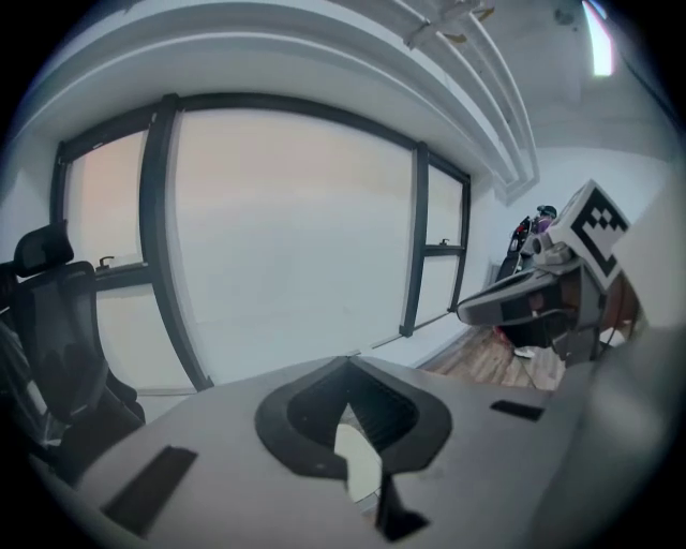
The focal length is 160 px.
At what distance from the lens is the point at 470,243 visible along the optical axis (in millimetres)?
1694

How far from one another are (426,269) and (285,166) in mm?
1458

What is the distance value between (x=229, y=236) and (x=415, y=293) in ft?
4.727

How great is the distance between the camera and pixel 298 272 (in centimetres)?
93.5

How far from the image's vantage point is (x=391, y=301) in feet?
4.507

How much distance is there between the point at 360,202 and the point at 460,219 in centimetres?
146.3

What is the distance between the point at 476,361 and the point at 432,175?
1806 millimetres

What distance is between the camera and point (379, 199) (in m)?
1.092

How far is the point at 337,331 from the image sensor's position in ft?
3.803

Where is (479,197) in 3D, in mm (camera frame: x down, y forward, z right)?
(-924, 1485, 1601)

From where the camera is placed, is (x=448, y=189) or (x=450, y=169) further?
(x=448, y=189)

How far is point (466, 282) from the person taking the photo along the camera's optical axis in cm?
177.7

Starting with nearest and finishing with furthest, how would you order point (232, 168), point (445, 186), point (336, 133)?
point (232, 168) → point (336, 133) → point (445, 186)

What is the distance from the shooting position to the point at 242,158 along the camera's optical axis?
25.41 inches

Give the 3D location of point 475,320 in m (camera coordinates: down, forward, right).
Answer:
(0.047, 0.139, 0.136)

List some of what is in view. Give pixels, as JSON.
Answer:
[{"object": "bin", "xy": [359, 464]}]

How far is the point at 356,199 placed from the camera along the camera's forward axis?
3.301ft

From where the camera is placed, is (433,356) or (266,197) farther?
(433,356)
